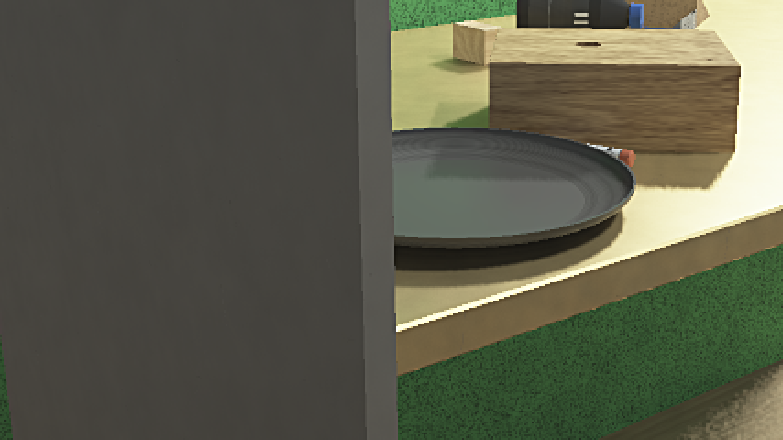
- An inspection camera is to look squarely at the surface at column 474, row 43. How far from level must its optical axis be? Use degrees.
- ~0 degrees.
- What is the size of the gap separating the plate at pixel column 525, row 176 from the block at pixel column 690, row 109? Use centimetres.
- ~1.1 centimeters.
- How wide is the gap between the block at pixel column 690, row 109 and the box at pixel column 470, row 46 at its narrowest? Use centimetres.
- ~16.3 centimeters.
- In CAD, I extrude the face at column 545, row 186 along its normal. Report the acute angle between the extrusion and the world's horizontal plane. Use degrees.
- ~90 degrees.
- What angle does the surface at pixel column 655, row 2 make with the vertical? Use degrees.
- ~0 degrees.
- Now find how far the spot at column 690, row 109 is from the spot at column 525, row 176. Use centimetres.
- ~15.9 centimeters.
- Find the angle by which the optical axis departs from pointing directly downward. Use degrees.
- ~70 degrees.
